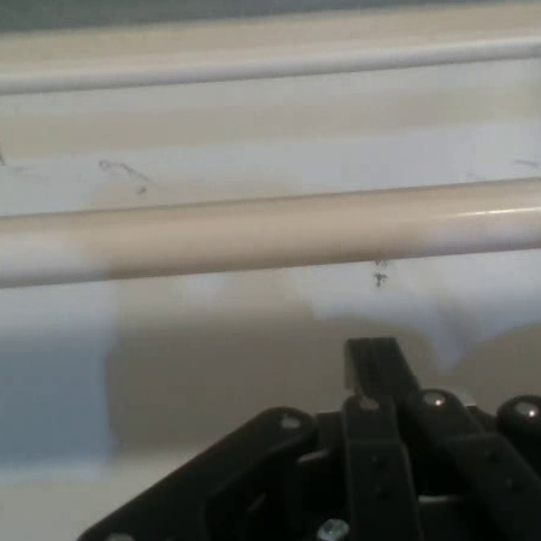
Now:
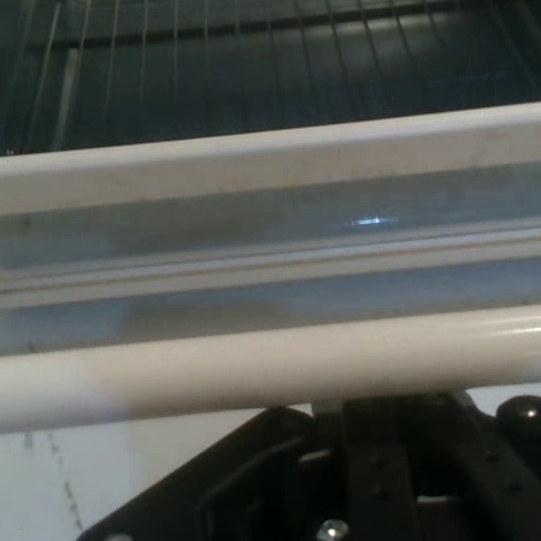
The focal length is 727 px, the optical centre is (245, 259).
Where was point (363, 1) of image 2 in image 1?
out of view
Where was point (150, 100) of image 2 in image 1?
out of view
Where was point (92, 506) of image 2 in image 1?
[15, 147]
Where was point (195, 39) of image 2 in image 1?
out of view
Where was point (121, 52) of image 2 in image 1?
out of view
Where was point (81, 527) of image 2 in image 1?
[4, 164]
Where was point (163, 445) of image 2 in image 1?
[90, 98]
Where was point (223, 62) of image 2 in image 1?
out of view
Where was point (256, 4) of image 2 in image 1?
out of view
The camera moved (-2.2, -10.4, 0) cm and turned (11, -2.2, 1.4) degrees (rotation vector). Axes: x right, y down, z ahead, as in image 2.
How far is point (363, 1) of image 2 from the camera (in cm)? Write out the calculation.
In image 1: out of view, so can't triangulate
Estimated depth ≈ 56.8 cm
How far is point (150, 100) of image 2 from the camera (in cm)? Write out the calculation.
In image 1: out of view, so can't triangulate
Estimated depth ≈ 51.9 cm
